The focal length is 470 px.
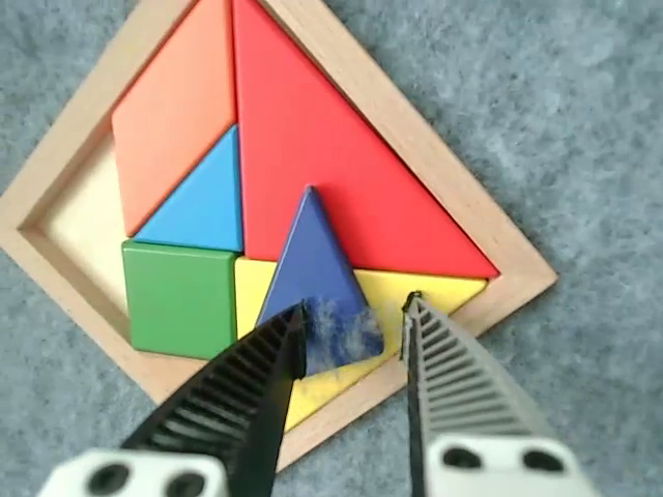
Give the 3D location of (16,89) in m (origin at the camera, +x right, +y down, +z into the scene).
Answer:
(-0.094, -0.048, 0.140)

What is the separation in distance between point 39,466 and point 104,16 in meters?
0.167

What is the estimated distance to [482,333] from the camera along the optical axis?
0.128m

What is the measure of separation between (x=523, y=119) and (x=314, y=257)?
0.203 feet

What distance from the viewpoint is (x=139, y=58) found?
0.400 feet

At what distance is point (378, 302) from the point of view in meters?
0.126

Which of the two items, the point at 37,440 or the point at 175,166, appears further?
the point at 37,440

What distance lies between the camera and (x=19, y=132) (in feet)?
0.474

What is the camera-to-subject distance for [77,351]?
164 millimetres

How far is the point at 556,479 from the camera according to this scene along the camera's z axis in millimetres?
69

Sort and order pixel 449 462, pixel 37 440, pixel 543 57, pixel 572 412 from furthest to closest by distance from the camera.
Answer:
pixel 37 440 > pixel 572 412 > pixel 543 57 > pixel 449 462

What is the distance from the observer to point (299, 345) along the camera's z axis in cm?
11.9

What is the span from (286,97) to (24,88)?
0.278 feet

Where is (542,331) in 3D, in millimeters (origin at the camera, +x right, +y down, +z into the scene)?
(58, 23, 129)

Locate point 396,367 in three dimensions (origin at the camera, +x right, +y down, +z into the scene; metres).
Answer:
(0.018, 0.033, 0.132)

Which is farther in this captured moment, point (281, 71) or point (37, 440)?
point (37, 440)

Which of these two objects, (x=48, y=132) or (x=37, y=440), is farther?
(x=37, y=440)

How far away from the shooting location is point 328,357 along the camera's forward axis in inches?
4.94

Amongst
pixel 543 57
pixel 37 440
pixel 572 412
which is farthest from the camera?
pixel 37 440

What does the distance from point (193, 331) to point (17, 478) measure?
11.9 cm

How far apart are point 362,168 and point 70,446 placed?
15.4 centimetres

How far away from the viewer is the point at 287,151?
12.0 cm

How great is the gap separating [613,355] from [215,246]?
0.112 metres
